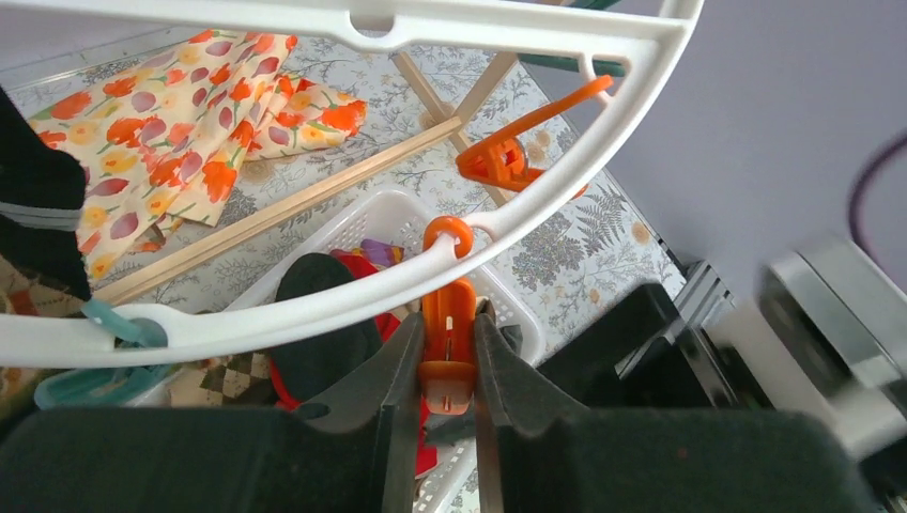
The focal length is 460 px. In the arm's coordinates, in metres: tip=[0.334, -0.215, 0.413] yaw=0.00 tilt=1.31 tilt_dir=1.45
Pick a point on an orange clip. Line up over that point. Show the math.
Orange clip: pixel (447, 358)
Going straight down, the gripper lands at: (293, 414)
Error right in the image ~ -0.008 m, ignoring height (the point only appears right of the landing spot because of the viewpoint)
Error up in the image ~ -0.017 m, ignoring height (the point only appears above the landing spot because of the viewpoint)
Image right, in the arm's axes = (cos(yaw), sin(yaw)) = (cos(0.00), sin(0.00)) = (1.000, 0.000)
Image up, in the arm's axes = (-sin(yaw), cos(yaw)) = (0.000, 1.000)
Move = error right * image right + error up * image up = -0.008 * (1.000, 0.000) + (-0.017) * (0.000, 1.000) = (-0.008, -0.017) m
Goal = tip + move = (0.334, -0.215) + (-0.008, -0.017) = (0.326, -0.232) m
Distance to move = sqrt((-0.008)**2 + (-0.017)**2) = 0.019 m
Lined up before the move (within 0.02 m)? 0.019 < 0.02, so yes
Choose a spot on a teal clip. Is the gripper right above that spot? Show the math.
Teal clip: pixel (108, 322)
Going straight down, the gripper lands at: (293, 414)
Error right in the image ~ -0.086 m
Error up in the image ~ -0.016 m, ignoring height (the point only appears above the landing spot because of the viewpoint)
Image right, in the arm's axes = (cos(yaw), sin(yaw)) = (cos(0.00), sin(0.00)) = (1.000, 0.000)
Image up, in the arm's axes = (-sin(yaw), cos(yaw)) = (0.000, 1.000)
Move = error right * image right + error up * image up = -0.086 * (1.000, 0.000) + (-0.016) * (0.000, 1.000) = (-0.086, -0.016) m
Goal = tip + move = (0.334, -0.215) + (-0.086, -0.016) = (0.248, -0.231) m
Distance to move = sqrt((-0.086)**2 + (-0.016)**2) = 0.087 m
Lined up (within 0.02 m)? 0.087 >= 0.02, so no
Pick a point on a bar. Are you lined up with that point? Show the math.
Bar: pixel (289, 208)
Going straight down, the gripper lands at: (293, 414)
Error right in the image ~ -0.038 m
Error up in the image ~ 0.222 m
Image right, in the arm's axes = (cos(yaw), sin(yaw)) = (cos(0.00), sin(0.00)) = (1.000, 0.000)
Image up, in the arm's axes = (-sin(yaw), cos(yaw)) = (0.000, 1.000)
Move = error right * image right + error up * image up = -0.038 * (1.000, 0.000) + 0.222 * (0.000, 1.000) = (-0.038, 0.222) m
Goal = tip + move = (0.334, -0.215) + (-0.038, 0.222) = (0.296, 0.007) m
Distance to move = sqrt((-0.038)**2 + 0.222**2) = 0.225 m
Lined up (within 0.02 m)? 0.225 >= 0.02, so no
